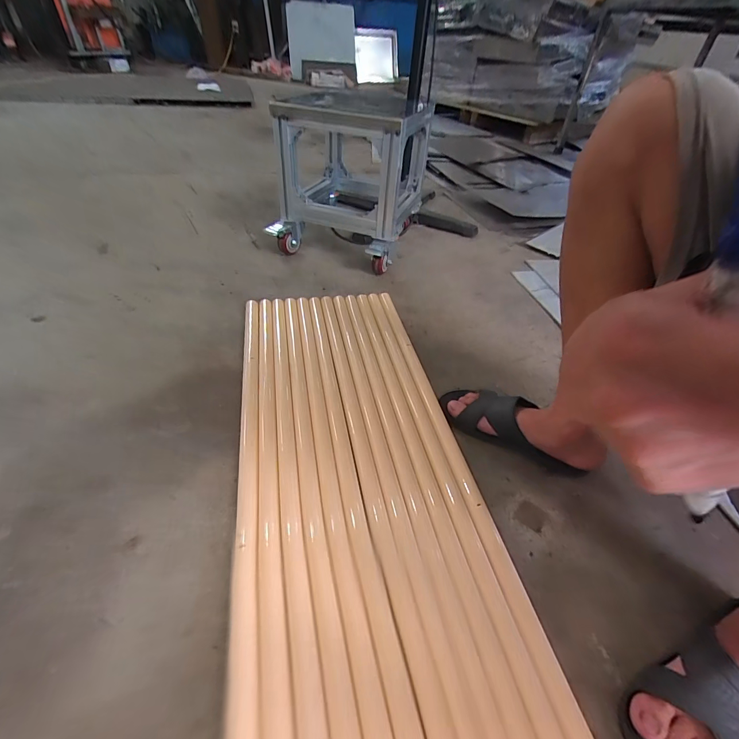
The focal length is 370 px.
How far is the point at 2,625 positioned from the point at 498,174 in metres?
2.16

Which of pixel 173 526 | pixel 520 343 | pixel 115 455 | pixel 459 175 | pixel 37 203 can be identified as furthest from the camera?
pixel 459 175

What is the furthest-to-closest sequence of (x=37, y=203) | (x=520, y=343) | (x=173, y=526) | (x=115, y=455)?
1. (x=37, y=203)
2. (x=520, y=343)
3. (x=115, y=455)
4. (x=173, y=526)

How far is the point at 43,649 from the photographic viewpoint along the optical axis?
1.265 feet

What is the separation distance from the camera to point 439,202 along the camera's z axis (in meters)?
1.49

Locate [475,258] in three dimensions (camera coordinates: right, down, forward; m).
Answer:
(0.321, -0.335, 1.131)

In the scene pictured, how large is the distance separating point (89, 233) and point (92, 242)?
46mm

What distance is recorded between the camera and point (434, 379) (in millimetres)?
735

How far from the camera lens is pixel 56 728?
34.3 cm

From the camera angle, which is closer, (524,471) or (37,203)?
(524,471)

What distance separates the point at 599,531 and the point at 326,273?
2.596ft

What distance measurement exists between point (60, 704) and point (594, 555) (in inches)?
23.96

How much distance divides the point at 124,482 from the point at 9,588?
0.15 meters

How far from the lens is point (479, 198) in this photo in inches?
60.78

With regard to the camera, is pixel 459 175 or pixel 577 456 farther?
pixel 459 175

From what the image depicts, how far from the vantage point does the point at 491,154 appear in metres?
2.07

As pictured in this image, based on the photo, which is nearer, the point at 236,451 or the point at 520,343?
the point at 236,451

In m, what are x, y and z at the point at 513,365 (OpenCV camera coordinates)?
(0.315, -0.008, 0.822)

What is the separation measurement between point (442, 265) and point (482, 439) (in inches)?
23.43

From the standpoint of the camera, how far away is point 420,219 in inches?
48.99

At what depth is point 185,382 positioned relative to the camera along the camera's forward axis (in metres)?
0.67

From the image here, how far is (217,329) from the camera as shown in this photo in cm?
79.8

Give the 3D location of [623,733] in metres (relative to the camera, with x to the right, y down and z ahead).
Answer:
(0.256, 0.367, 0.378)
